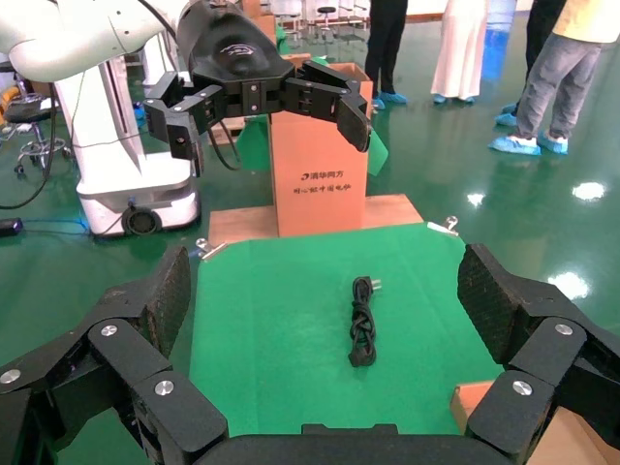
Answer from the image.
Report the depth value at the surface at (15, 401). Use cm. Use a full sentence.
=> The range from the camera to the surface at (15, 401) is 7.7 cm.
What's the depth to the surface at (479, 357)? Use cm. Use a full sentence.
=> The range from the camera to the surface at (479, 357) is 68.9 cm.
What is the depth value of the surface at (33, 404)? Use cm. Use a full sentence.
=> The photo places the surface at (33, 404) at a depth of 8.1 cm.
